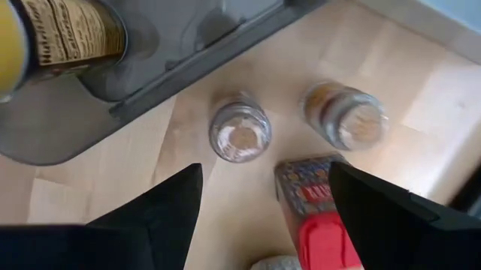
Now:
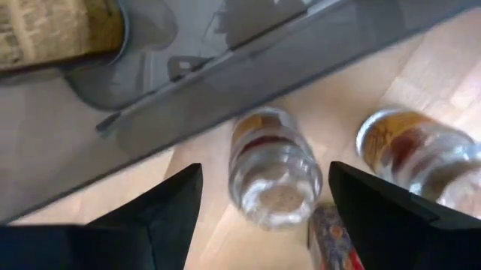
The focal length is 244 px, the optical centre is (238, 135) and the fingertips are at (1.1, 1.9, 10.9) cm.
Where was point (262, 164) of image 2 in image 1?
[229, 117]
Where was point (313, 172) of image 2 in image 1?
[264, 121]
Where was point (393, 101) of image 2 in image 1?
[321, 77]
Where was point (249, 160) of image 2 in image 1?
[220, 117]
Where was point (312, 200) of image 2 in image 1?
[264, 139]
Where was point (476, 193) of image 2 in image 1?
[362, 123]
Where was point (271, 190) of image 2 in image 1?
[236, 132]
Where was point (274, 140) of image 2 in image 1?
[236, 103]
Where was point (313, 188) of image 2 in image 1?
[264, 131]
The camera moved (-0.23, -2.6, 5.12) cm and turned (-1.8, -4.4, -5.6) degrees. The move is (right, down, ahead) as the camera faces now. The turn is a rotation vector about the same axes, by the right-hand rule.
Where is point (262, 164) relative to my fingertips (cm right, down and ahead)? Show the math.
Same point in image 1: (229, 117)
Lens distortion: small
With the camera's turn undone = (229, 117) rotated by (1.8, 4.4, 5.6) degrees = (250, 109)
Parallax in y = 109 - 164 = -55 px
Pixels from centre = 109 - 135 = -26 px
Depth = (focal length × move down - pixels from centre × move ahead) / parallax = (244 × (-2.6) - (-26) × 5.12) / (-55) = (-634.4 - (-133.12)) / (-55) = -501.28 / (-55) = 9.1 cm
Right of the camera = (x - centre x) × depth / focal length = (262 - 238) × 9.1 / 244 = 0.9 cm
Down from the camera = (y - centre y) × depth / focal length = (164 - 135) × 9.1 / 244 = 1.1 cm
Offset = (right, down, depth) - fingertips = (0.9, 1.1, 9.1) - (1.1, 1.9, 10.9) = (-0.2, -0.8, -1.8) cm
Would closing now pinch that exact spot? maybe
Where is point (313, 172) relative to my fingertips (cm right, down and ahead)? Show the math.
Same point in image 1: (264, 121)
Lens distortion: small
With the camera's turn undone = (264, 121) rotated by (1.8, 4.4, 5.6) degrees = (285, 117)
Parallax in y = 117 - 172 = -55 px
Pixels from centre = 117 - 135 = -18 px
Depth = (focal length × move down - pixels from centre × move ahead) / parallax = (244 × (-2.6) - (-18) × 5.12) / (-55) = (-634.4 - (-92.16)) / (-55) = -542.24 / (-55) = 9.9 cm
Right of the camera = (x - centre x) × depth / focal length = (313 - 238) × 9.9 / 244 = 3.0 cm
Down from the camera = (y - centre y) × depth / focal length = (172 - 135) × 9.9 / 244 = 1.5 cm
Offset = (right, down, depth) - fingertips = (3.0, 1.5, 9.9) - (1.1, 1.9, 10.9) = (1.9, -0.4, -1.0) cm
Would closing now pinch that exact spot? yes
